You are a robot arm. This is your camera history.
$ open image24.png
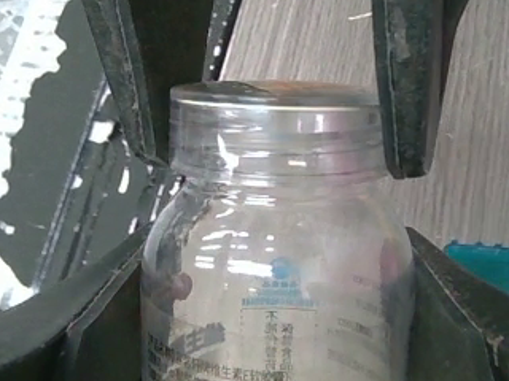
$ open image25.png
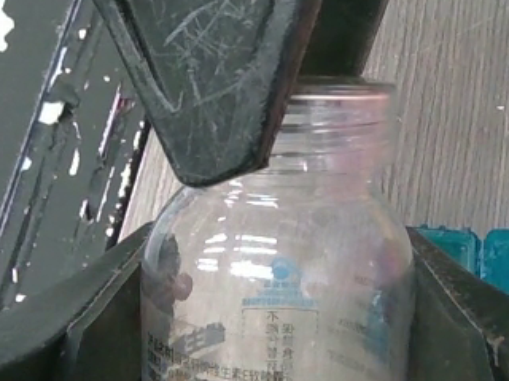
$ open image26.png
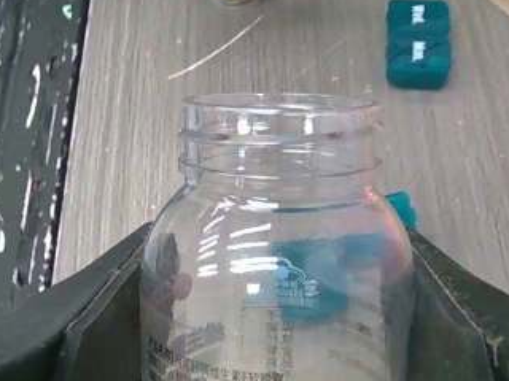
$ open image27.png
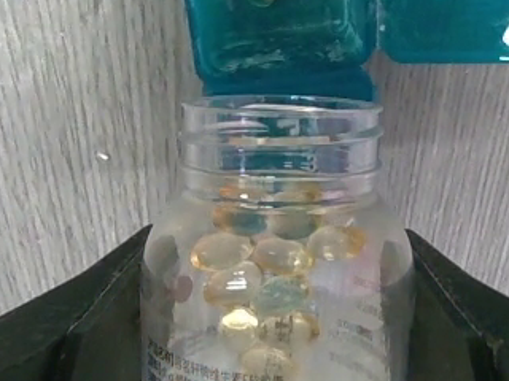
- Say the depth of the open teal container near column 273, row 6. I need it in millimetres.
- 126 mm
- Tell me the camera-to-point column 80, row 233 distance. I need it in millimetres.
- 182 mm
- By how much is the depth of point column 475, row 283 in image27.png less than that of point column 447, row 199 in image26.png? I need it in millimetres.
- 265 mm
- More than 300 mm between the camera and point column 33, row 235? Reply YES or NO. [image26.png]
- YES
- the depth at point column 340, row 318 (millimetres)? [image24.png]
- 98 mm
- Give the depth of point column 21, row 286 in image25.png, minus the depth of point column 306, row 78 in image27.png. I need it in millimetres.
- 181 mm
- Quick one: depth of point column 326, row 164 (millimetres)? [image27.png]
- 103 mm
